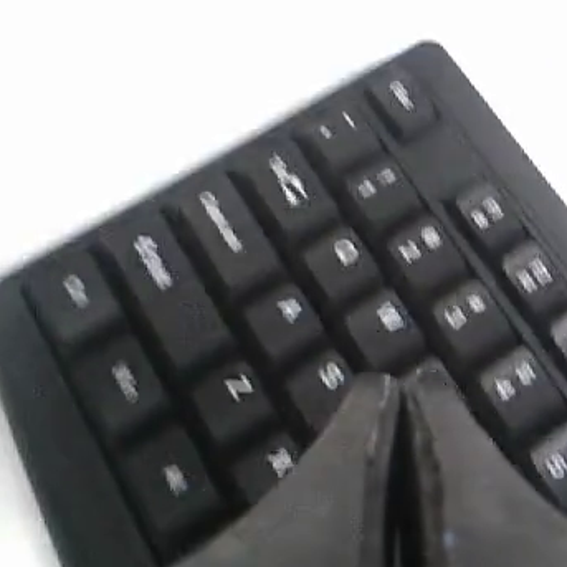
Question: With 5 centimetres more along my pointing direction, would I still be short of the keyboard at (176, 352)? Write 1 for yes and 0 for no.
Answer: 1

Question: Q: lateral offset of the keyboard at (176, 352) from the end effector's fingertips. A rough figure will do. Don't use digits.
Answer: left: five centimetres

